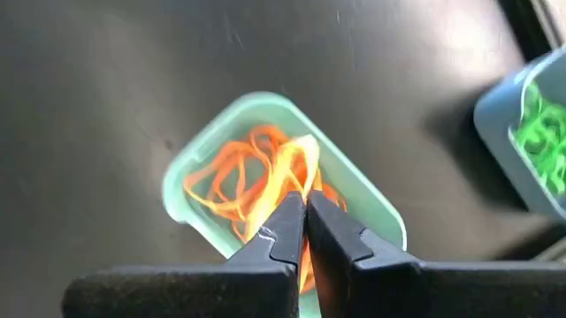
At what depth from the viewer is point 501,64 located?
30.0 cm

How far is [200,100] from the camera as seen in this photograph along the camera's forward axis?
0.795 feet

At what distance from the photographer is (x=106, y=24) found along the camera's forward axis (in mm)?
232

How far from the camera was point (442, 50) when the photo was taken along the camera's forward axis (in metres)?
0.288

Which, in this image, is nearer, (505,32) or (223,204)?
(223,204)

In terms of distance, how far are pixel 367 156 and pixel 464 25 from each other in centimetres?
17.7

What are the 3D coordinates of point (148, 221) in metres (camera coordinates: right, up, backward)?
(-0.108, -0.050, -0.230)

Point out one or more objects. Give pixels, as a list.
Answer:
- thin orange rubber bands (244, 173)

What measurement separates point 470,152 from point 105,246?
1.127 ft

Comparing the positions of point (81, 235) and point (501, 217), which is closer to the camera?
point (81, 235)

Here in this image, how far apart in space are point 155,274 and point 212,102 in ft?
0.732

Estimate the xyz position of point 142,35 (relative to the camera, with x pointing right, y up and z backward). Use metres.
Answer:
(-0.116, 0.103, -0.236)

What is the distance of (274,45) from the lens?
25.6 centimetres

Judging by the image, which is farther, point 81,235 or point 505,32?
point 505,32

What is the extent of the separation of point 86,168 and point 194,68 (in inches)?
4.61

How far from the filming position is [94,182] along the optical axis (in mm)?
225

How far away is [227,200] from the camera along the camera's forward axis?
231 mm

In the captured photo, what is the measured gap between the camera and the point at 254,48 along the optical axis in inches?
9.96
